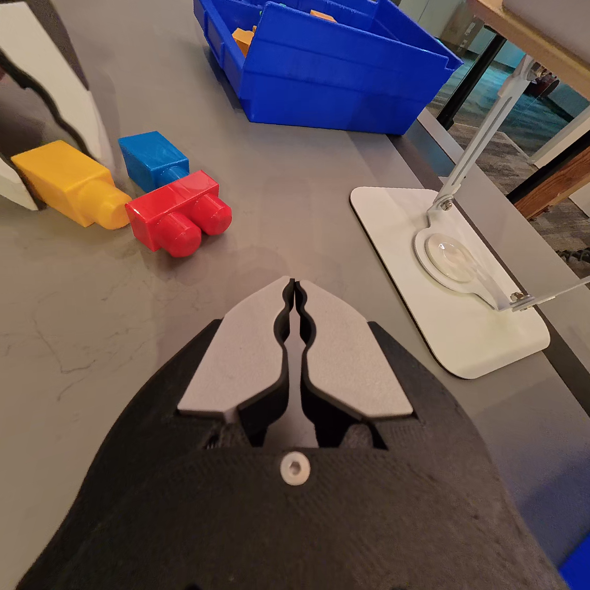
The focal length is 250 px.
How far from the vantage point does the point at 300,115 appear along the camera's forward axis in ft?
1.018

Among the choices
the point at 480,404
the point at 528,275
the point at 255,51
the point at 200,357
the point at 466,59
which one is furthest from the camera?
the point at 466,59

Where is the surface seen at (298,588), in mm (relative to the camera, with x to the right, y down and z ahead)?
(1, 44, 37)

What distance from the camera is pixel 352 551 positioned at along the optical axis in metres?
0.040

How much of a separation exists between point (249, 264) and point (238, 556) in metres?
0.174

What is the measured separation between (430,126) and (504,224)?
0.245 m

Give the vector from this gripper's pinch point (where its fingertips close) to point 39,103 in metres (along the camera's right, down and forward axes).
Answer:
(-0.222, -0.159, 0.069)

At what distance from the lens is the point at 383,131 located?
38.4 centimetres

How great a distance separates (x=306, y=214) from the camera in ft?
0.810

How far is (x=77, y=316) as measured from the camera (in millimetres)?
145

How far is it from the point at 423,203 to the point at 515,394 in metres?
0.229

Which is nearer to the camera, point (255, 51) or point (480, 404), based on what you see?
point (480, 404)

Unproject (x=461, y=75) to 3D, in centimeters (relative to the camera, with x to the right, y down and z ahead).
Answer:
(273.5, -360.9, 406.9)

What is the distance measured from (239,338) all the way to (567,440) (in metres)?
0.291

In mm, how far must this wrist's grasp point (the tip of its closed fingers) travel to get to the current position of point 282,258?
71

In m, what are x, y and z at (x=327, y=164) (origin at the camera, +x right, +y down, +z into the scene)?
(0.039, -0.160, 0.303)

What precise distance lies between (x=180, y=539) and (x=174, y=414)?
2.8 cm

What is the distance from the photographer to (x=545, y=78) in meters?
4.609

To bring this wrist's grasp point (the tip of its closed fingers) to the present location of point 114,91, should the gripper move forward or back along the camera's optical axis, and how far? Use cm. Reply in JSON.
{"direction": "forward", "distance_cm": 10.6}

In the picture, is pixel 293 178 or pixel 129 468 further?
pixel 293 178

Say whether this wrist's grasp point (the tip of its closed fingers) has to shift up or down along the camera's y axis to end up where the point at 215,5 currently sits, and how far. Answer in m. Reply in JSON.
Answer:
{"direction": "up", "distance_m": 0.379}

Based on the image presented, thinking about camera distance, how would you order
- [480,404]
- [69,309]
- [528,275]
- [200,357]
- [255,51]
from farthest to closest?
[528,275]
[255,51]
[480,404]
[69,309]
[200,357]

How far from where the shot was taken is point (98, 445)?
0.396 feet

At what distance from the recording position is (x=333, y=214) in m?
0.259

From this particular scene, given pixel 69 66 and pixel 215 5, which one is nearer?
pixel 69 66

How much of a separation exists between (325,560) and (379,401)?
0.119 ft

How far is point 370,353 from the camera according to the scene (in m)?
0.082
